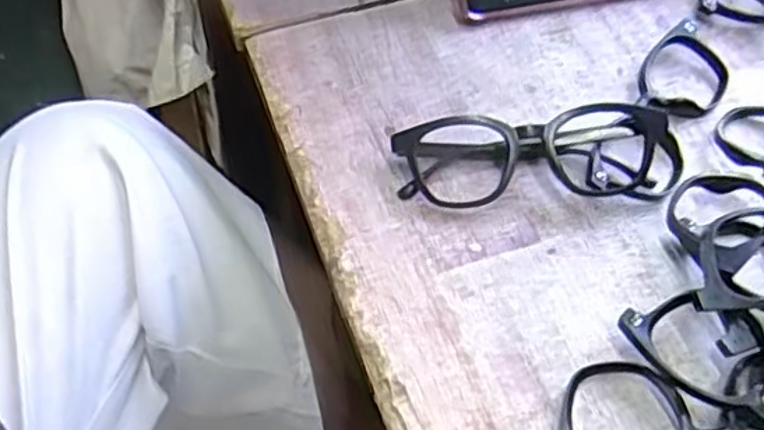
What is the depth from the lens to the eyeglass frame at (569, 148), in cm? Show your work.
Edges: (396, 156), (679, 144)
Real size across the line of sight: about 14.6 cm
Size in the image = sqrt((679 - 396)^2 + (156 - 144)^2) = 283 px
Focal length: about 790 px
Depth = focal length * real size / size in the image = 790 * 14.6 / 283 = 40.8 cm
